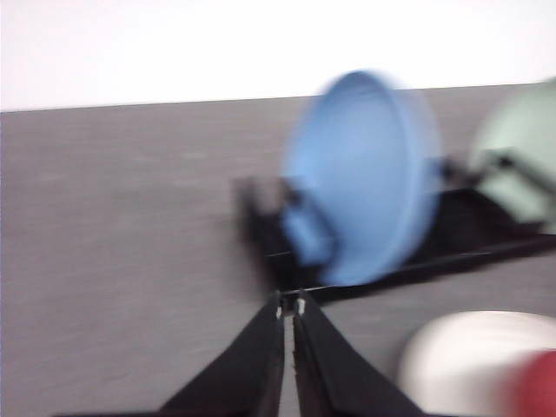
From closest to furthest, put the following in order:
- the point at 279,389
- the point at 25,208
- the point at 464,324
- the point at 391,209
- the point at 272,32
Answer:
1. the point at 279,389
2. the point at 391,209
3. the point at 464,324
4. the point at 25,208
5. the point at 272,32

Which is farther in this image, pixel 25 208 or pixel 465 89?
pixel 465 89

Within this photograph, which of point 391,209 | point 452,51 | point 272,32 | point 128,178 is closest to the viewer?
point 391,209

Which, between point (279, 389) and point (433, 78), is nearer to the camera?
point (279, 389)

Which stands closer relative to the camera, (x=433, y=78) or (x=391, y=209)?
(x=391, y=209)

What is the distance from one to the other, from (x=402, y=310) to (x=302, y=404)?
320mm

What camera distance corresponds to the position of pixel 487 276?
432mm

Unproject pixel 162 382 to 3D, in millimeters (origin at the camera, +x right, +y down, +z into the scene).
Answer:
(-103, 143, 323)

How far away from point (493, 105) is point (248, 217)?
0.67 meters

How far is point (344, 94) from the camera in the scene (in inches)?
15.41

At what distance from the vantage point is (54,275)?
40.5 cm

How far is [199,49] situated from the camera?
70.7 centimetres

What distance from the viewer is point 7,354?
0.33m

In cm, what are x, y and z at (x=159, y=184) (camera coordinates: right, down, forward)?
(-17.7, -3.2, 54.0)

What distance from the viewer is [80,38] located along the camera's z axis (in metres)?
0.65

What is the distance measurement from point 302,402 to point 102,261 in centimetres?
38.5

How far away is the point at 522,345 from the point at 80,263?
436 mm

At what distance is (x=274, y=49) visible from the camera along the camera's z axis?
0.74m

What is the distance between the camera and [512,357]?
1.106ft

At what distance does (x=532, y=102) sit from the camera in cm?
49.1

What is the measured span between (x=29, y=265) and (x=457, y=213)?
0.46m

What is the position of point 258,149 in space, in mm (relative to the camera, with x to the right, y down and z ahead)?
(-49, -93, 629)

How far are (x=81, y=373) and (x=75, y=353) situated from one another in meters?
0.02
